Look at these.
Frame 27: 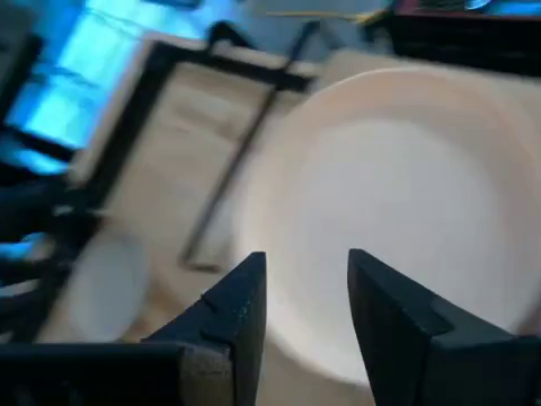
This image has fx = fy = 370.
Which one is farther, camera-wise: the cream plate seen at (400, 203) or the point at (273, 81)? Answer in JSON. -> {"answer": "point at (273, 81)"}
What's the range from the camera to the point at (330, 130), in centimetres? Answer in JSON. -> {"answer_cm": 26.5}
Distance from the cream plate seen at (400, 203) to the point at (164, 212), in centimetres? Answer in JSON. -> {"answer_cm": 43.2}
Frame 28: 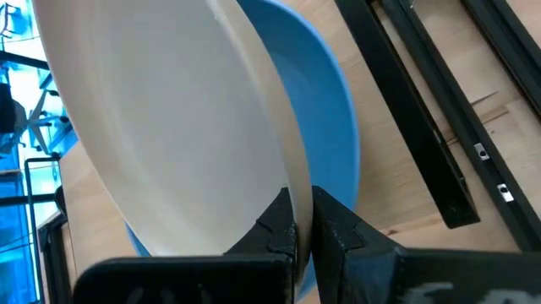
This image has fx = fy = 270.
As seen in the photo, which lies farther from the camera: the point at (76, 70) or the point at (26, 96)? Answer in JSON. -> {"answer": "point at (26, 96)"}
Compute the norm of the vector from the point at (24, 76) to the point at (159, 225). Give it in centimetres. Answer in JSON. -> {"answer_cm": 390.3}
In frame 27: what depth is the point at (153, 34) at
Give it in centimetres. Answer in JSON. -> {"answer_cm": 71.0}
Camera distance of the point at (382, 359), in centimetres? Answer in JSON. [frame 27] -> {"answer_cm": 7.8}
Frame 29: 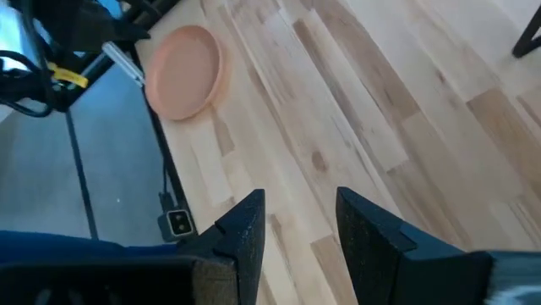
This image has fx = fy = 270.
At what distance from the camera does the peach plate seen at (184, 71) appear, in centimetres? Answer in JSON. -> {"answer_cm": 54.2}
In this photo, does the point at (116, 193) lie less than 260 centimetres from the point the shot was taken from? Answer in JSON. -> {"answer": true}
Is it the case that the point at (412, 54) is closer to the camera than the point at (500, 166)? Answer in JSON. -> {"answer": false}
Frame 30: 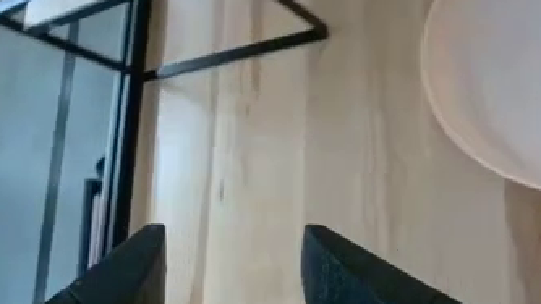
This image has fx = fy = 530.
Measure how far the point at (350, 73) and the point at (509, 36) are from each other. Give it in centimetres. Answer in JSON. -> {"answer_cm": 10.6}
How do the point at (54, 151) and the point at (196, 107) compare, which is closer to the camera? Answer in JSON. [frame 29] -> {"answer": "point at (196, 107)"}
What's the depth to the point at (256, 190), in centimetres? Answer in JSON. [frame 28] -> {"answer_cm": 12.5}
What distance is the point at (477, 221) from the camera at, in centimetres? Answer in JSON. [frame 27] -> {"answer_cm": 19.7}
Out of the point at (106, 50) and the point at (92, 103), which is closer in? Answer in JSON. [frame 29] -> {"answer": "point at (106, 50)"}
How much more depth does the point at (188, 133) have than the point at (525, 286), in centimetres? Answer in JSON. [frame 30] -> {"answer_cm": 16.2}
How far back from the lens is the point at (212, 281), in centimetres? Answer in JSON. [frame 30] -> {"answer_cm": 43.0}
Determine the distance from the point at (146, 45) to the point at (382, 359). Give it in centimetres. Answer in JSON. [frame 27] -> {"answer_cm": 76.9}
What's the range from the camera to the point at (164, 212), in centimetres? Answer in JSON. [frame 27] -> {"answer_cm": 57.7}
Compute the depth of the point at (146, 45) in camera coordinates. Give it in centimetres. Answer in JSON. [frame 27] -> {"answer_cm": 71.3}
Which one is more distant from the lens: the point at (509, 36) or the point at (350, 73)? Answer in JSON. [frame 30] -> {"answer": "point at (350, 73)"}
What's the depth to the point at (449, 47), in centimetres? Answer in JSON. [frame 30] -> {"answer_cm": 36.5}
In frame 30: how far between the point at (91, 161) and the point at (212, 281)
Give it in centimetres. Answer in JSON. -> {"answer_cm": 157.7}
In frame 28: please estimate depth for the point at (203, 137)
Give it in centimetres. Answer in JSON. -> {"answer_cm": 14.2}
